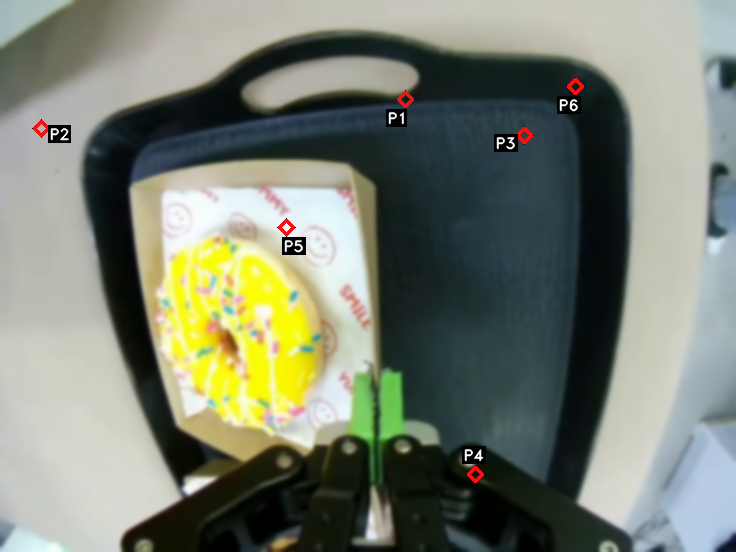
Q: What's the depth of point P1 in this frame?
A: roughly 189 millimetres
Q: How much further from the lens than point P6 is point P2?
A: roughly 38 millimetres
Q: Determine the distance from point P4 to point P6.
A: roughly 177 millimetres
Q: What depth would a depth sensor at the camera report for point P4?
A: roughly 91 millimetres
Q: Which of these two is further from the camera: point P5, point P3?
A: point P3
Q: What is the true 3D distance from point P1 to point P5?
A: roughly 88 millimetres
